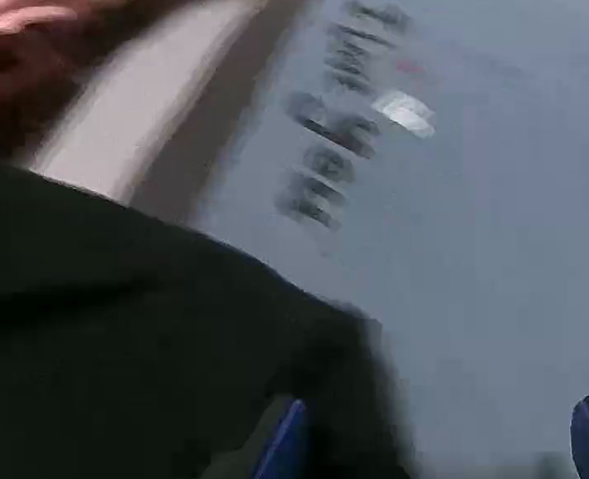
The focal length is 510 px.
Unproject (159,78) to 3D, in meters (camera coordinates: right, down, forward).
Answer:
(-0.086, -0.096, 0.298)

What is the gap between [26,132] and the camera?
0.27 meters

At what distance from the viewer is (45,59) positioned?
0.875 ft

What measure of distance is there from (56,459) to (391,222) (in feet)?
0.56

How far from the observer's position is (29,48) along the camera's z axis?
10.26 inches

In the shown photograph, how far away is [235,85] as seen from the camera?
29.2 centimetres

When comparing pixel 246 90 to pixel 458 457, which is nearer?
pixel 458 457

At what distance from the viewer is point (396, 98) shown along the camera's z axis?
0.29 meters

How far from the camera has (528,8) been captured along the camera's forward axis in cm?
37.2

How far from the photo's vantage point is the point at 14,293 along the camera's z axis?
0.18 m

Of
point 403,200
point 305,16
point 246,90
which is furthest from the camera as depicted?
point 305,16

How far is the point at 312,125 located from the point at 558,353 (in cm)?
16.7

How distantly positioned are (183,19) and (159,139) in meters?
0.13

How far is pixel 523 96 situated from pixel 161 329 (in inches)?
9.89

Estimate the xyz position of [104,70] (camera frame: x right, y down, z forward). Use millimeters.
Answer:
(-128, -107, 307)

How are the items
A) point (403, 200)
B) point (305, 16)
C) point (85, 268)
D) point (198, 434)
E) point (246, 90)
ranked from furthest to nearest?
point (305, 16), point (246, 90), point (403, 200), point (85, 268), point (198, 434)

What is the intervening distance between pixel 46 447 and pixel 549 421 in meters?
0.19

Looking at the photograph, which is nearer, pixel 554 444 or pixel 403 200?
pixel 554 444

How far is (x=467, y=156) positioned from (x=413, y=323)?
0.11 m

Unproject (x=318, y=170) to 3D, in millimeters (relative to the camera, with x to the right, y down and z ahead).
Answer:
(11, -33, 251)

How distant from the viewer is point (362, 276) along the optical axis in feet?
0.70

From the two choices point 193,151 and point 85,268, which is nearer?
point 85,268

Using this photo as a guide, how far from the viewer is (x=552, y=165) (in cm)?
25.6
